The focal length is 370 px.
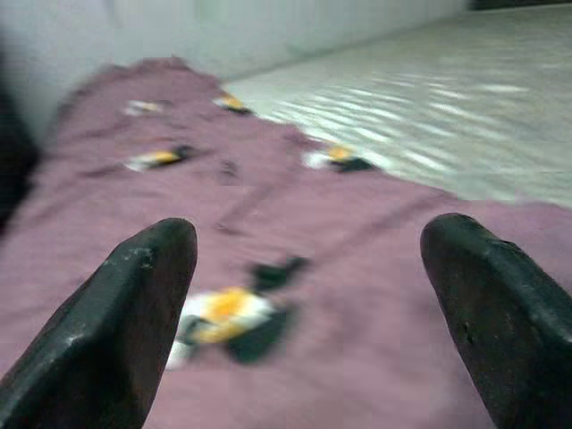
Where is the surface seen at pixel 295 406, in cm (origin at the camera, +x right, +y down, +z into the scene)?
(0.3, 9.2, 17.4)

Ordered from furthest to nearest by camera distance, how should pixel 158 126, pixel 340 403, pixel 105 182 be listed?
pixel 158 126
pixel 105 182
pixel 340 403

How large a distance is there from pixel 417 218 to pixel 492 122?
320 millimetres

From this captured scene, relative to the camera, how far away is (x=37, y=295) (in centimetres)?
35.5

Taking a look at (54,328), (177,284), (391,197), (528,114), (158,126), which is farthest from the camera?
(158,126)

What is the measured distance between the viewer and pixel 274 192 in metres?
0.424

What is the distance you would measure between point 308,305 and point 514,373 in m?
0.180

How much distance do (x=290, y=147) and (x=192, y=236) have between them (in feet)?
1.527

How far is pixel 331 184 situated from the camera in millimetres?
407

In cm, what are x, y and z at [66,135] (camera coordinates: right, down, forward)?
(-55.3, -19.9, 89.7)

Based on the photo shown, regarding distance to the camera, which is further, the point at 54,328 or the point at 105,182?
the point at 105,182

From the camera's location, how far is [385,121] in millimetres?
618

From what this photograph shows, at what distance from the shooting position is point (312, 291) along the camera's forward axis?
25.1 centimetres

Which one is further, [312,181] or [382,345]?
[312,181]

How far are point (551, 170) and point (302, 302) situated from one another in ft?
1.076

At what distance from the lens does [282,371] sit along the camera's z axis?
0.630ft

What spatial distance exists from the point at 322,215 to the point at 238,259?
0.297ft

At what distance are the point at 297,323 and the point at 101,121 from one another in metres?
0.934

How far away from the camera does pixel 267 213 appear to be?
0.384 meters

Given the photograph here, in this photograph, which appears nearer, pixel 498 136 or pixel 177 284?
pixel 177 284

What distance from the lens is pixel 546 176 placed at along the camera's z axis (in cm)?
38.1

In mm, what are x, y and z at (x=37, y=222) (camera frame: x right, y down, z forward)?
(-376, 10, 540)

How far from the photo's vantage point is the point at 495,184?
389 millimetres
